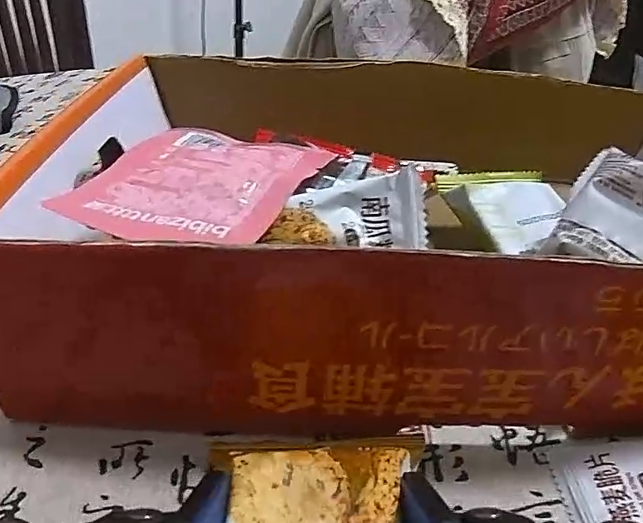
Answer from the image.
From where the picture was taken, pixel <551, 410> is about 181 millimeters away.
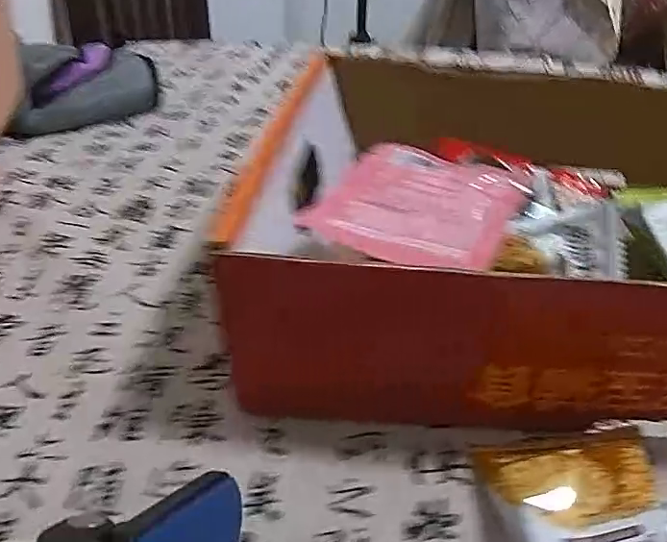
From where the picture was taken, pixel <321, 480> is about 236 millimeters away.
